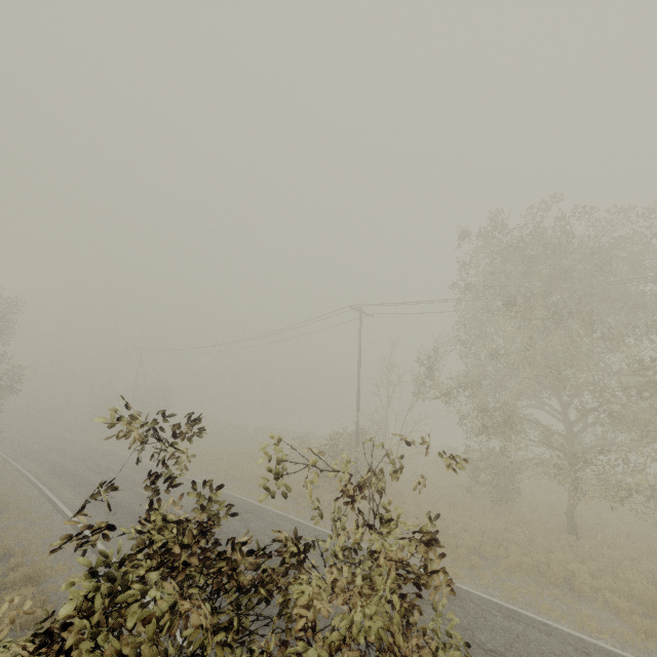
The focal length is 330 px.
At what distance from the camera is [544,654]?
25.9 ft

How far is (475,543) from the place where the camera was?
1336 centimetres

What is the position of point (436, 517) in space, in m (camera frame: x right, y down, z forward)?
(1.44, 2.52, 4.37)

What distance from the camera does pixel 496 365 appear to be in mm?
16453

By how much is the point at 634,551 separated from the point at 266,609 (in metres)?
14.3

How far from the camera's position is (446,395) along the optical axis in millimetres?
14891

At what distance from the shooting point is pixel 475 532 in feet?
48.2

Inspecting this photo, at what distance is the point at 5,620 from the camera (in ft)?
10.1

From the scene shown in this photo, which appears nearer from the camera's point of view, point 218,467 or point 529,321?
point 529,321

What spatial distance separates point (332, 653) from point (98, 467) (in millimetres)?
29205

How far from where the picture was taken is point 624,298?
489 inches

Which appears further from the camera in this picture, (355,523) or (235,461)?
(235,461)

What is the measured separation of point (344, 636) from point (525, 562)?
42.5 feet

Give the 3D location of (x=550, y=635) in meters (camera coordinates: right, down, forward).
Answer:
(5.79, 8.01, 8.55)

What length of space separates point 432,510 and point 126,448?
103ft

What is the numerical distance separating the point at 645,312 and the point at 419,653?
1693 centimetres

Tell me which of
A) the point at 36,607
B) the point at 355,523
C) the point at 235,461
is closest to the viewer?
the point at 355,523

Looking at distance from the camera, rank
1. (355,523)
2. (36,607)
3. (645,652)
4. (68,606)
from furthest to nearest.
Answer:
(36,607), (645,652), (355,523), (68,606)

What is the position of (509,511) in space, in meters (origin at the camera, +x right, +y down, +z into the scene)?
(9.72, 9.83, 17.62)

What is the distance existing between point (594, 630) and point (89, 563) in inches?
503

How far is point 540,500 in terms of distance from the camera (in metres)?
18.7

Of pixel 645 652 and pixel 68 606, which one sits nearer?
pixel 68 606
